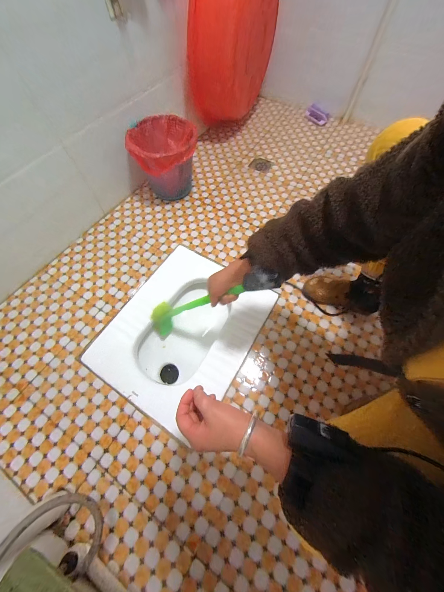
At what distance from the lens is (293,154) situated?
1.113 meters

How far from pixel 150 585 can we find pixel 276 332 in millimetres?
647

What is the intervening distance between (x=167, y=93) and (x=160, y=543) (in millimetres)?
1558

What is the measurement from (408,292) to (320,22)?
157.4 cm

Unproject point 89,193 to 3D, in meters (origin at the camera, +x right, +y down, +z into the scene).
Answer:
(-0.532, -0.414, 0.896)

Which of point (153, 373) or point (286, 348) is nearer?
point (286, 348)

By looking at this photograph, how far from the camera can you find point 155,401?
2.128ft

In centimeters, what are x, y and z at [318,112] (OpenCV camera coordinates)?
(50.9, -97.3, 117.9)

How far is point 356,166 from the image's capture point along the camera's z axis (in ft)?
3.493

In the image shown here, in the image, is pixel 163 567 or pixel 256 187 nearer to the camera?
pixel 163 567

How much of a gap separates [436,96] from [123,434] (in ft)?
6.687

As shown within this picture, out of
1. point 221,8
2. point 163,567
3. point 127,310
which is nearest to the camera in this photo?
point 163,567

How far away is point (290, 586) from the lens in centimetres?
49.1

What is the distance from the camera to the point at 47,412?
0.630m

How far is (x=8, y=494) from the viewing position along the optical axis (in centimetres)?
53.3

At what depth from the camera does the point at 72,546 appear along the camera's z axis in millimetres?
481

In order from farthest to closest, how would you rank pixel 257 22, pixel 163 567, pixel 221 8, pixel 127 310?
pixel 257 22
pixel 221 8
pixel 127 310
pixel 163 567

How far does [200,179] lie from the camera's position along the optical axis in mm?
1045

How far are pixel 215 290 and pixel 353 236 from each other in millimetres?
302

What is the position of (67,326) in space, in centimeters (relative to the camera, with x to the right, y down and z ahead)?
(-51.4, 10.2, 74.1)

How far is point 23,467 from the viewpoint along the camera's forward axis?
573 millimetres

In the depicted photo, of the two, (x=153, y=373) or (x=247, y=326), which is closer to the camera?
(x=247, y=326)

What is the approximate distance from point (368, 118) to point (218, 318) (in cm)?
148.1
